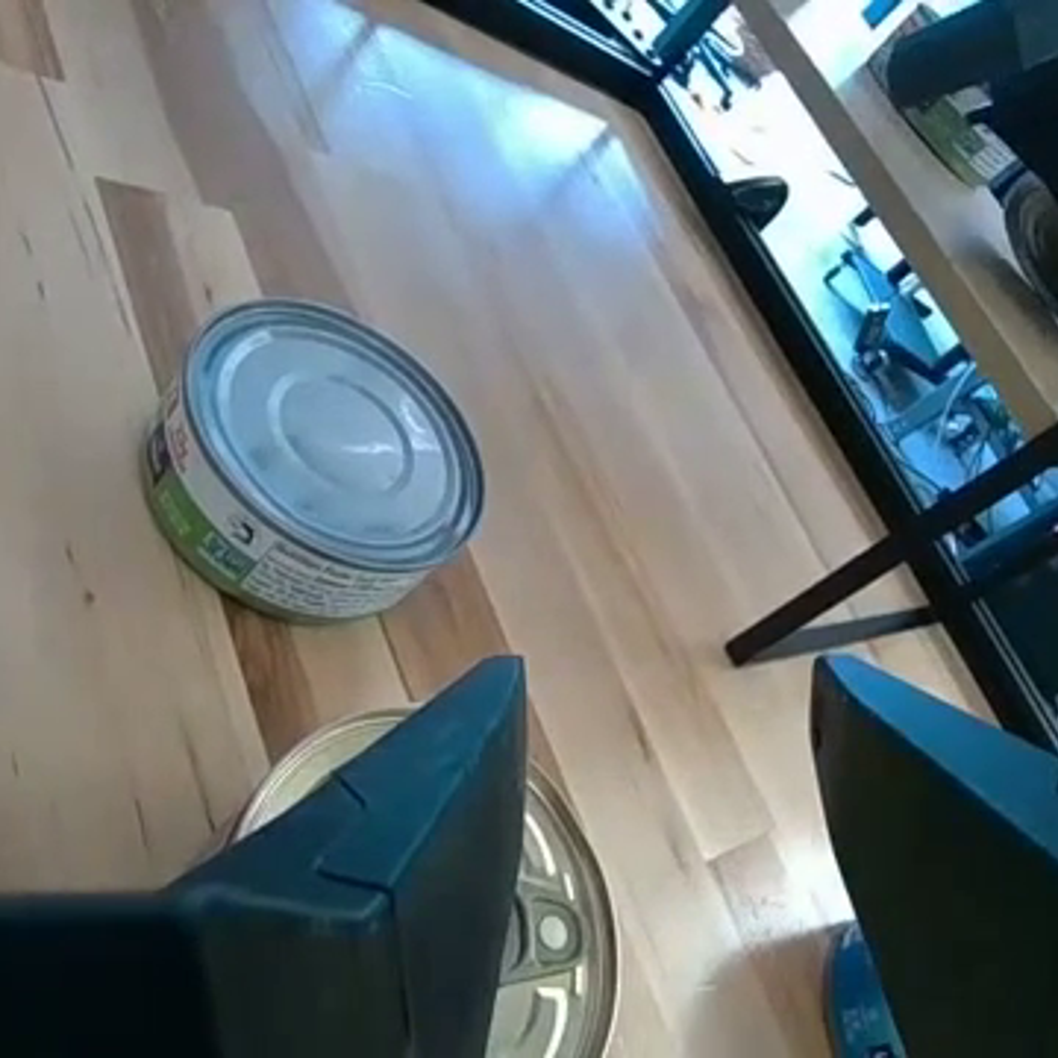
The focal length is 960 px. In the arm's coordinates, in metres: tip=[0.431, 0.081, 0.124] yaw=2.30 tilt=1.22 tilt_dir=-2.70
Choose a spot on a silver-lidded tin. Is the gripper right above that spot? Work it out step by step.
Silver-lidded tin: at (553, 1015)
Where the gripper would land: (223, 993)
Gap right in the image ≈ 0.052 m
Gap up in the image ≈ -0.003 m
Image right, in the arm's axes = (cos(yaw), sin(yaw)) = (cos(2.30), sin(2.30)) = (-0.666, 0.746)
Image up, in the arm's axes = (-sin(yaw), cos(yaw)) = (-0.746, -0.666)
Move = gap right · image right + gap up · image up = 0.052 · (-0.666, 0.746) + (-0.003) · (-0.746, -0.666) = (-0.032, 0.041) m
Goal = tip + move = (0.431, 0.081) + (-0.032, 0.041) = (0.399, 0.122) m
Distance to move = √((-0.032)² + 0.041²) = 0.052 m
Lined up (within 0.02 m)? 0.052 ≥ 0.02, so no
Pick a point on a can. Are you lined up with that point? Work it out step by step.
Can: at (312, 454)
Where the gripper would land: (223, 993)
Gap right in the image ≈ -0.023 m, after correcting for the viewing angle (in raw pixels, the point is right of the landing spot)
Gap up in the image ≈ 0.115 m
Image right, in the arm's axes = (cos(yaw), sin(yaw)) = (cos(2.30), sin(2.30)) = (-0.666, 0.746)
Image up, in the arm's axes = (-sin(yaw), cos(yaw)) = (-0.746, -0.666)
Move = gap right · image right + gap up · image up = -0.023 · (-0.666, 0.746) + 0.115 · (-0.746, -0.666) = (-0.070, -0.094) m
Goal = tip + move = (0.431, 0.081) + (-0.070, -0.094) = (0.361, -0.013) m
Distance to move = √((-0.070)² + (-0.094)²) = 0.117 m
Lined up (within 0.02 m)? 0.117 ≥ 0.02, so no
